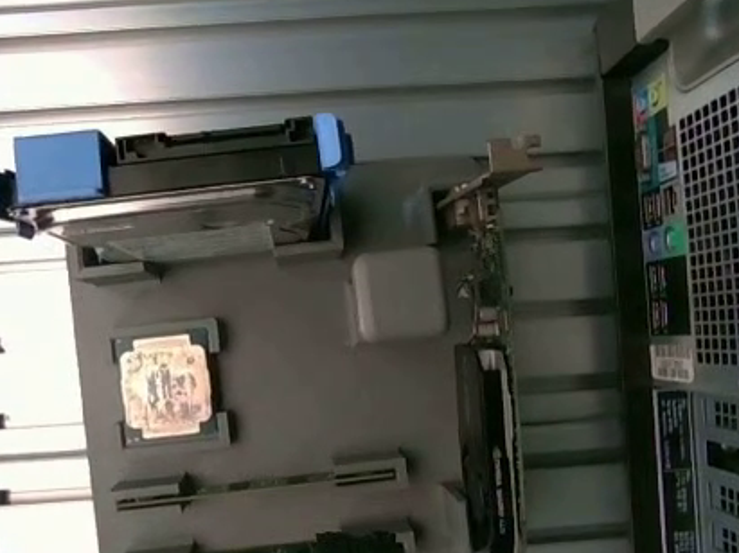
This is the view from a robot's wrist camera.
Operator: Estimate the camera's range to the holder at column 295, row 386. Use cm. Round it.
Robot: 36 cm
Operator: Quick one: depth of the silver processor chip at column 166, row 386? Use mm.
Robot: 338 mm
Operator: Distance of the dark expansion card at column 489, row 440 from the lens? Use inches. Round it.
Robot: 12 in
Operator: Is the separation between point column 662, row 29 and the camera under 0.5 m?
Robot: yes
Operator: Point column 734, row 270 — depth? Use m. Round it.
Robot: 0.30 m
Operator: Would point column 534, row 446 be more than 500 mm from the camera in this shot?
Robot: no
